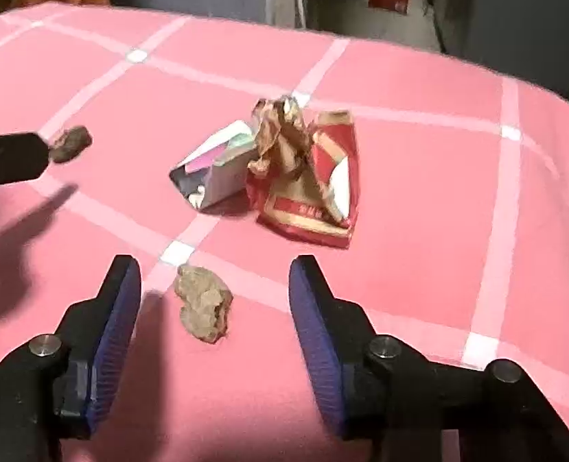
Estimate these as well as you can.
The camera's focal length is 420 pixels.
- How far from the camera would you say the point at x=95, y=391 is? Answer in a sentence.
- The depth of the point at x=95, y=391 is 2.7 in.
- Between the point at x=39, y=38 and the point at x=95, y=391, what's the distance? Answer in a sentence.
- The point at x=39, y=38 and the point at x=95, y=391 are 10.5 in apart.
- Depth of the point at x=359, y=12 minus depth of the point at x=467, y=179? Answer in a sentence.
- The point at x=359, y=12 is more remote from the camera than the point at x=467, y=179 by 45.3 in.
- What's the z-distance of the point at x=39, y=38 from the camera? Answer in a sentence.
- Measured from the camera, the point at x=39, y=38 is 9.2 in away.
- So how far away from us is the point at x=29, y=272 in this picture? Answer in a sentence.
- The point at x=29, y=272 sits 5.4 in from the camera.
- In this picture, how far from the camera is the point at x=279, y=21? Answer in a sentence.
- Seen from the camera, the point at x=279, y=21 lies at a depth of 23.8 in.
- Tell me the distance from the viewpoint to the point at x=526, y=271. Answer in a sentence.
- The camera is separated from the point at x=526, y=271 by 4.8 in.
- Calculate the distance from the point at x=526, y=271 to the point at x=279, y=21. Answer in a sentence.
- The real-world distance between the point at x=526, y=271 and the point at x=279, y=21 is approximately 23.4 in.
